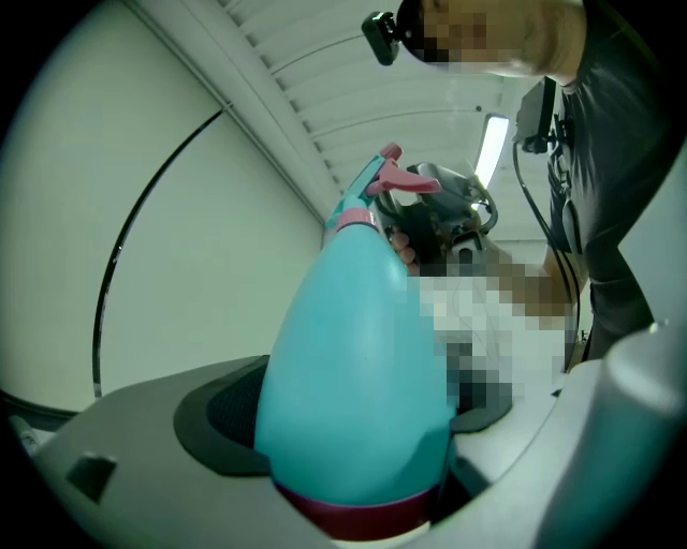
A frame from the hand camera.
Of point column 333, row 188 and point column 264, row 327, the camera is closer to point column 264, row 327.
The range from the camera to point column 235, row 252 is 102 cm.
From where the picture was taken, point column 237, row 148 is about 94 cm away.
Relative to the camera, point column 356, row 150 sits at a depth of 154 cm.
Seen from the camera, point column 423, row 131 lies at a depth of 122 cm.
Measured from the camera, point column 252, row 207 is 115 cm away.
